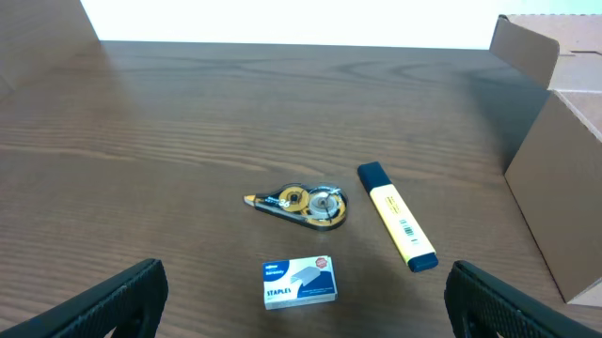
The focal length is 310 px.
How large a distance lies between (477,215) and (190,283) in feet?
0.84

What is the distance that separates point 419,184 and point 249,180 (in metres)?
0.17

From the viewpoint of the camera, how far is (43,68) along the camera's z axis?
20.45 inches

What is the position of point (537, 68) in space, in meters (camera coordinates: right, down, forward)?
(0.193, -0.084, 0.250)

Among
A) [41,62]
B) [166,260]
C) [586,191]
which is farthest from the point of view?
[41,62]

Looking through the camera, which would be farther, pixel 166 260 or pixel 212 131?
pixel 212 131

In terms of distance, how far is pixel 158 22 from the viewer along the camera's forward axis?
1.932ft

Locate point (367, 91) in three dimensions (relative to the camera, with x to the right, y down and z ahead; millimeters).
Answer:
(92, -114, 446)

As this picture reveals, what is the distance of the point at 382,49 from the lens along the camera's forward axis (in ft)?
1.82

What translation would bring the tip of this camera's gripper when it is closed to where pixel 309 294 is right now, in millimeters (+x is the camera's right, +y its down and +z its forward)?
(5, 55, 122)

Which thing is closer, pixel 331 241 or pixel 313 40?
pixel 331 241

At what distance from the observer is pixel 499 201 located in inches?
11.44

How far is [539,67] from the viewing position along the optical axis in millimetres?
248

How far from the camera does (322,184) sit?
0.31 meters

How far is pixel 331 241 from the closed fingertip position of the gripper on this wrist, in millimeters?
173

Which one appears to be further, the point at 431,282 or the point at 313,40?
the point at 313,40

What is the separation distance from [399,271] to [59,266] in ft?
0.92

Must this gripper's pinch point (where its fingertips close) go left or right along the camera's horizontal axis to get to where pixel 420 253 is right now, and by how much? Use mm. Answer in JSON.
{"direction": "right", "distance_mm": 92}

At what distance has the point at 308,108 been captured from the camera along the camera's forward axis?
41.9 cm

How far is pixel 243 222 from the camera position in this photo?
0.28 m

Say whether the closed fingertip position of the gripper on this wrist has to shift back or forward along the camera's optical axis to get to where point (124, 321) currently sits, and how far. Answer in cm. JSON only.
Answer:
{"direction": "back", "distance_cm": 1.8}

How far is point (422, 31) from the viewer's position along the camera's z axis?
538 mm

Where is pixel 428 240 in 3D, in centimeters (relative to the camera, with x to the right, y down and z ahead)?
(10.0, 5.7, 24.5)

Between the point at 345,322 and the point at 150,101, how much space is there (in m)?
0.40

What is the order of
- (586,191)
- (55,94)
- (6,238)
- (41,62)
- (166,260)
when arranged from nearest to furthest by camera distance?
(586,191) < (166,260) < (6,238) < (55,94) < (41,62)

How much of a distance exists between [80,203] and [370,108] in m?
0.35

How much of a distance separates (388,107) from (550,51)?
19.6cm
